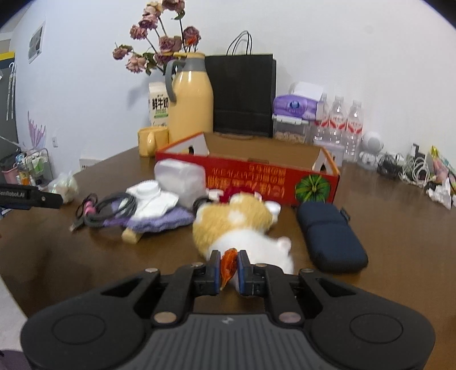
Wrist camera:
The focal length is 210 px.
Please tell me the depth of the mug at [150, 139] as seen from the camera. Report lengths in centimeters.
53.5
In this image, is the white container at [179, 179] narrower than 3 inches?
Yes.
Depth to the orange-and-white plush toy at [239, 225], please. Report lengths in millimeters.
209
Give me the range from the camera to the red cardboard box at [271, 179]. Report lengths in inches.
13.1
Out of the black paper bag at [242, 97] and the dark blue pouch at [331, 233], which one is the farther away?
black paper bag
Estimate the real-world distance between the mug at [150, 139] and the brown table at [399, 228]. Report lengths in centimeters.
62.4
